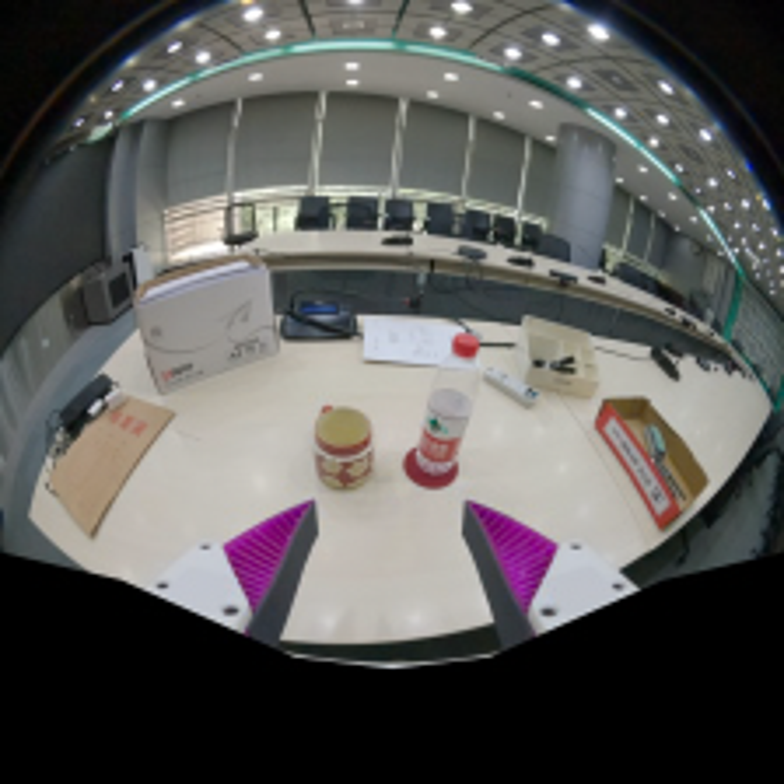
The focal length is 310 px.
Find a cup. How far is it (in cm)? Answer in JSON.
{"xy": [344, 439], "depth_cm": 39.3}
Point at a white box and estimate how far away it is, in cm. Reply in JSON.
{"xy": [208, 320], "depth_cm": 54.0}
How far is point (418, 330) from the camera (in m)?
0.856
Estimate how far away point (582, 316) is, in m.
3.393
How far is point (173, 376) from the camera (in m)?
0.541
